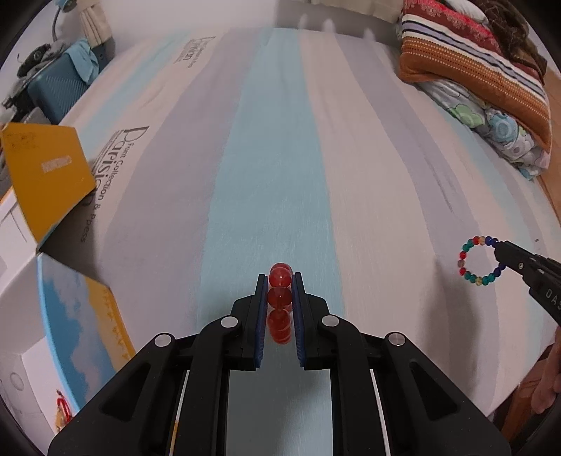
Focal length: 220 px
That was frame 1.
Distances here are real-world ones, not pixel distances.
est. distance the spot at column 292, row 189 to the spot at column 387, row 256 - 15cm
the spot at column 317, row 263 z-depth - 23cm
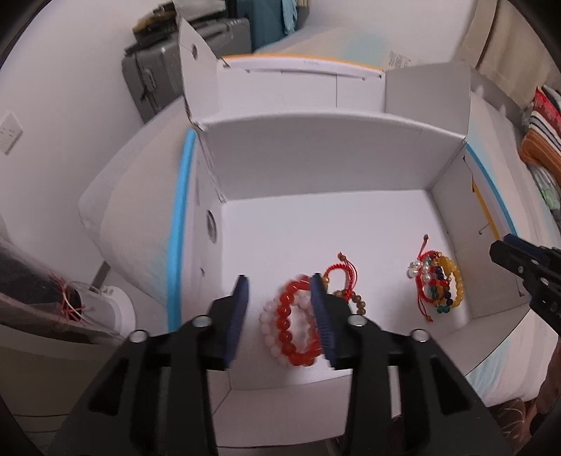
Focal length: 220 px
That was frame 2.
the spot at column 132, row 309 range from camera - 68cm
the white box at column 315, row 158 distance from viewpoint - 22cm
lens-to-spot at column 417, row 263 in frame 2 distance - 23cm
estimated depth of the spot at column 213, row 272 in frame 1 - 22cm
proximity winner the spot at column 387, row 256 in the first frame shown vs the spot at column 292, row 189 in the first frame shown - the spot at column 387, row 256 in the first frame shown
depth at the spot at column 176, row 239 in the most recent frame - 12cm
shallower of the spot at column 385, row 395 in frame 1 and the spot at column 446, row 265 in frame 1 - the spot at column 385, row 395 in frame 1
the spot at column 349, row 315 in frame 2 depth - 8cm
